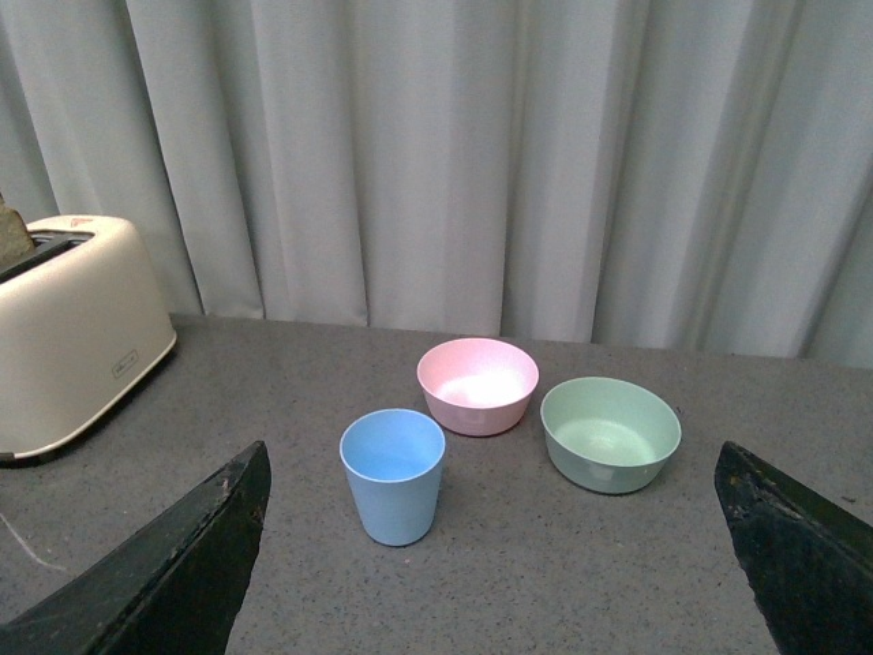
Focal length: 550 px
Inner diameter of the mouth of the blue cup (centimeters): 7.2
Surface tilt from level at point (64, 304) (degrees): 86
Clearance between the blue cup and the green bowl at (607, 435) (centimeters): 9.6
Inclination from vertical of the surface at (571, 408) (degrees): 22
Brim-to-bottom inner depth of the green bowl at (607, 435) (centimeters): 4.3
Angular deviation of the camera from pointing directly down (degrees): 60
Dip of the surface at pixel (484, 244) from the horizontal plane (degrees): 88
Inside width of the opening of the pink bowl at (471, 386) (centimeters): 11.4
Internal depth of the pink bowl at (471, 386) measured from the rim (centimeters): 4.4
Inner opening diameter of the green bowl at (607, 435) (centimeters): 11.1
